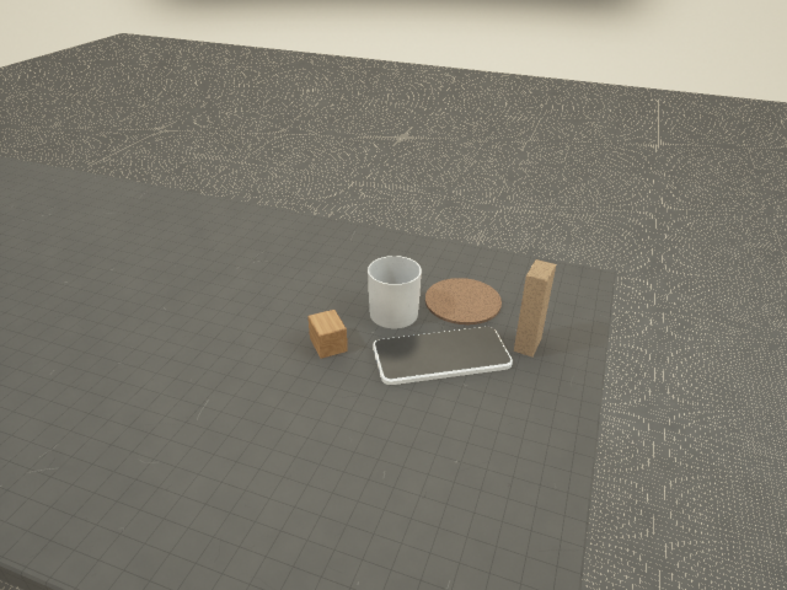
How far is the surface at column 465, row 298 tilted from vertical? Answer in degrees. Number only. 90
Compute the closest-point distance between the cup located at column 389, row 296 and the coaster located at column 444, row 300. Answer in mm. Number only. 14
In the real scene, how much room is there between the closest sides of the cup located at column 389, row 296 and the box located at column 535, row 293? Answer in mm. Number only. 118
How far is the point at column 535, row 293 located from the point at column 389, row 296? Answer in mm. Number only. 160
